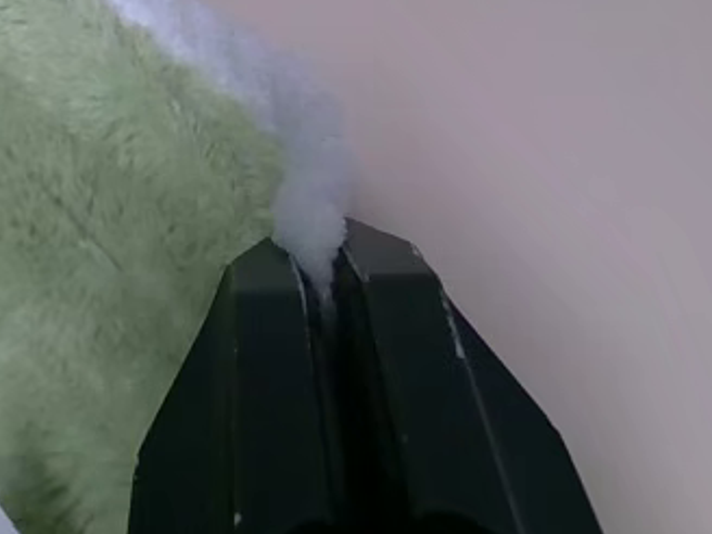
[INFO] 3D distance between the spot at pixel 393,393 and the spot at pixel 255,307: 0.6 inches
[INFO] the spot at pixel 202,142 distance from lens: 4.1 inches
[INFO] estimated depth of the spot at pixel 255,307: 2.9 inches
[INFO] sensor-to-spot at pixel 393,393 distance: 2.6 inches
[INFO] the spot at pixel 27,309 camera range: 4.1 inches
[INFO] depth reading for the spot at pixel 163,31: 4.4 inches
